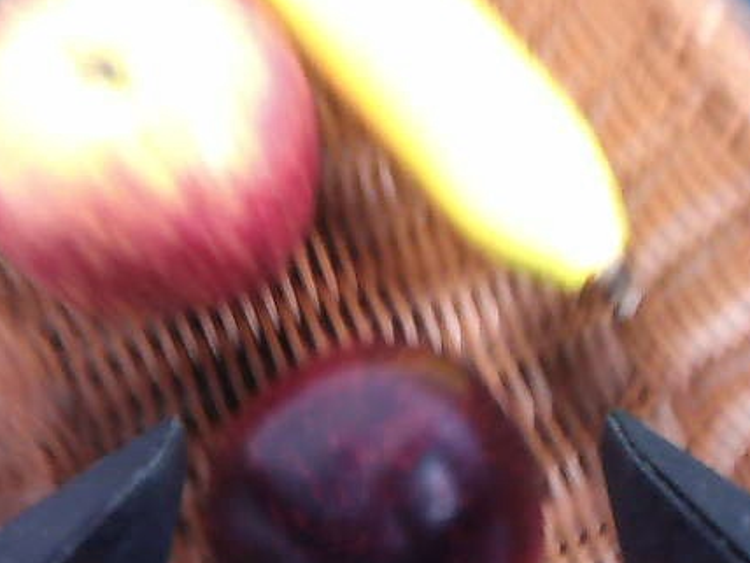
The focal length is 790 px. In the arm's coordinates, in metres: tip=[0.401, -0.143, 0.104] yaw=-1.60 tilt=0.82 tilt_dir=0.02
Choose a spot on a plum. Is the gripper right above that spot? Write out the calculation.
Plum: pixel (381, 507)
Spot straight below the gripper: (405, 446)
Gap right in the image ≈ -0.004 m
Gap up in the image ≈ -0.009 m
Image right, in the arm's axes = (cos(yaw), sin(yaw)) = (cos(-1.60), sin(-1.60)) = (-0.029, -1.000)
Image up, in the arm's axes = (-sin(yaw), cos(yaw)) = (1.000, -0.029)
Move = gap right × image right + gap up × image up = -0.004 × (-0.029, -1.000) + (-0.009) × (1.000, -0.029) = (-0.009, 0.004) m
Target = tip + move = (0.401, -0.143) + (-0.009, 0.004) = (0.392, -0.139) m
Length of the move = √((-0.009)² + 0.004²) = 0.010 m
Lined up (within 0.02 m)? 0.010 < 0.02, so yes
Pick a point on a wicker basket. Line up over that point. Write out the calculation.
Wicker basket: pixel (733, 349)
Spot straight below the gripper: (405, 446)
Gap right in the image ≈ 0.068 m
Gap up in the image ≈ 0.027 m
Image right, in the arm's axes = (cos(yaw), sin(yaw)) = (cos(-1.60), sin(-1.60)) = (-0.029, -1.000)
Image up, in the arm's axes = (-sin(yaw), cos(yaw)) = (1.000, -0.029)
Move = gap right × image right + gap up × image up = 0.068 × (-0.029, -1.000) + 0.027 × (1.000, -0.029) = (0.025, -0.069) m
Target = tip + move = (0.401, -0.143) + (0.025, -0.069) = (0.426, -0.212) m
Length of the move = √(0.025² + (-0.069)²) = 0.073 m
Lined up before moving (within 0.02 m)? 0.073 ≥ 0.02, so no
